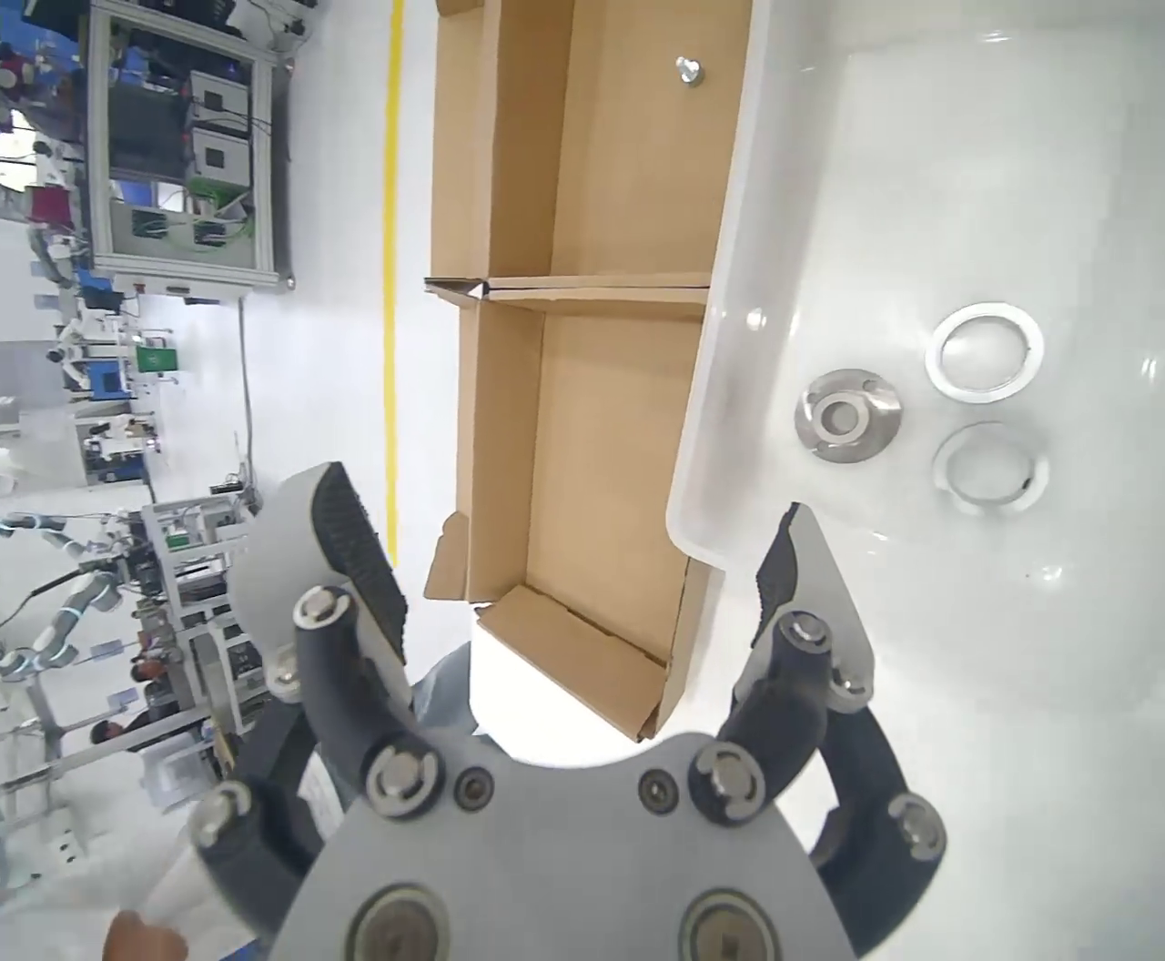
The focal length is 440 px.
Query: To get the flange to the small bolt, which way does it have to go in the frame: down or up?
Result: Up.
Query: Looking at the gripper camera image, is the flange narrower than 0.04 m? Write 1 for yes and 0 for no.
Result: 0
